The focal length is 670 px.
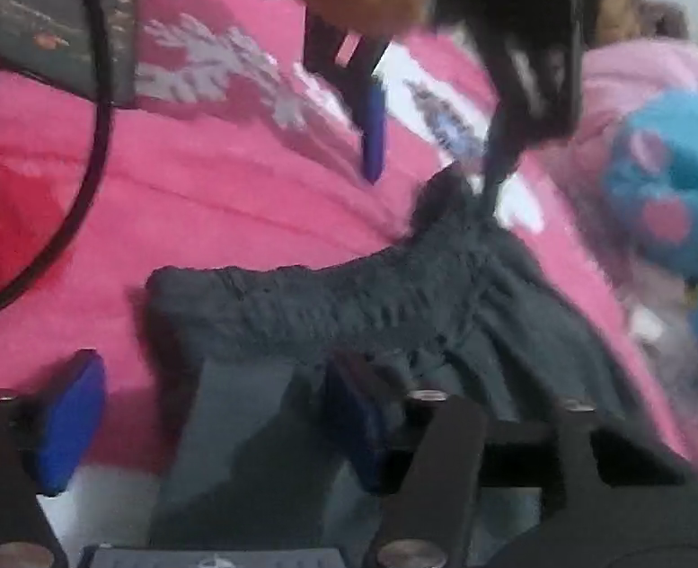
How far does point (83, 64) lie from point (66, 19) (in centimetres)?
2.7

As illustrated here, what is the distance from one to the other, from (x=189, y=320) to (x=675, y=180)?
26.98 inches

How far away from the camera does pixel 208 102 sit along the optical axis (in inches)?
10.85

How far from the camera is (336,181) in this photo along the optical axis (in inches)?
12.77

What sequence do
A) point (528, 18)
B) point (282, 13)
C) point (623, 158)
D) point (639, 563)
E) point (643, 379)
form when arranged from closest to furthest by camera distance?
point (639, 563) < point (528, 18) < point (282, 13) < point (643, 379) < point (623, 158)

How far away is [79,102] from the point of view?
20.8cm

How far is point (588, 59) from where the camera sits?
870 millimetres

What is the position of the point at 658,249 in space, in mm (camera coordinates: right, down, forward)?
(353, -29, 700)

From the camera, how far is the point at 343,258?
28.4 centimetres

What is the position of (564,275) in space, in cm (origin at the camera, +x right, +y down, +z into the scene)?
(19.8, -0.4, 59.2)

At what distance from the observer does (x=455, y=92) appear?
0.695 meters

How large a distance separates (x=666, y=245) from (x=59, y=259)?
0.680 metres

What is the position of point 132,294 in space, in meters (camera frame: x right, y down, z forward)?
(-0.059, 0.003, 0.177)

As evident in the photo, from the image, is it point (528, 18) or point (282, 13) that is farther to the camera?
point (282, 13)

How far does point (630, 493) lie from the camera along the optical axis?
0.239 ft

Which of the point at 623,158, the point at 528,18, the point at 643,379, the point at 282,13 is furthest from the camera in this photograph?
the point at 623,158

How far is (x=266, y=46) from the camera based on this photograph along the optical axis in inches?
14.56

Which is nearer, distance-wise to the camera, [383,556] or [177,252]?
[383,556]

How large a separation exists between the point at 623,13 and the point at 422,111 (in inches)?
23.82

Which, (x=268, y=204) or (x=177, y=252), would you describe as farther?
(x=268, y=204)

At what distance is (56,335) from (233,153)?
0.434 feet

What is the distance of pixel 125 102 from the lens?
0.735ft

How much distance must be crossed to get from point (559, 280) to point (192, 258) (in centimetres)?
42.9
